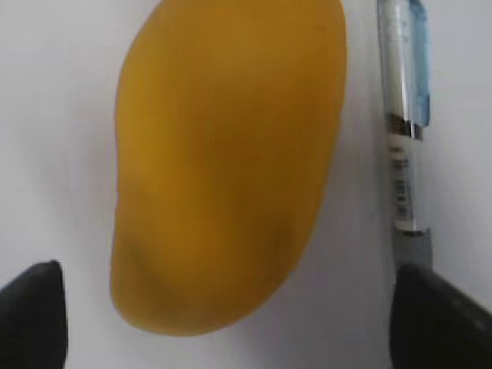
Operator: how far is the translucent blue pen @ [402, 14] off the gripper centerline, left or right?
A) left: 5.8 cm B) right: 5.8 cm
Robot: B
Operator: How far does the arm still need to advance before the fingertips are even with the translucent blue pen?
A) 8.8 cm B) 15.4 cm
Robot: A
